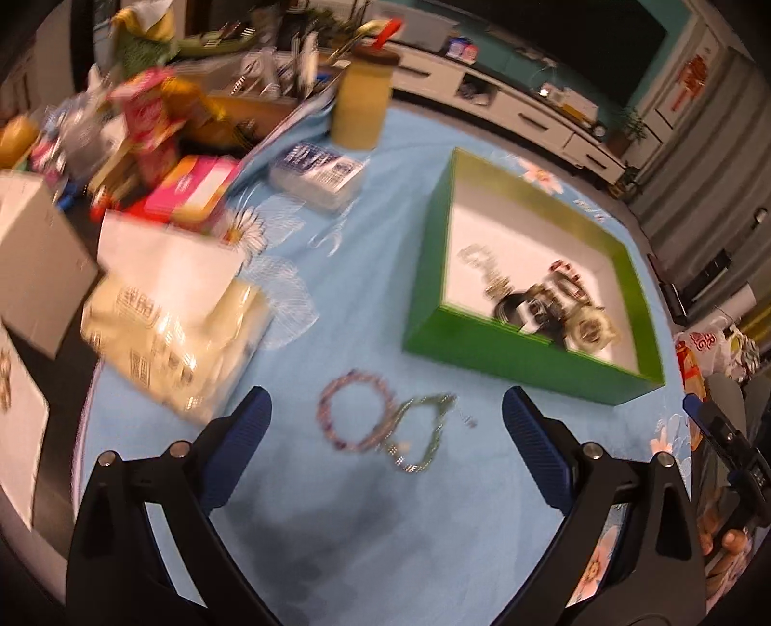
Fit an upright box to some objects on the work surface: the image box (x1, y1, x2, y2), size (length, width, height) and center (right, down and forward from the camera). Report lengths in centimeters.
green box: [404, 149, 665, 405], [32.1, 21.7, 6.7], [18.6, -2.5, 26.6] cm

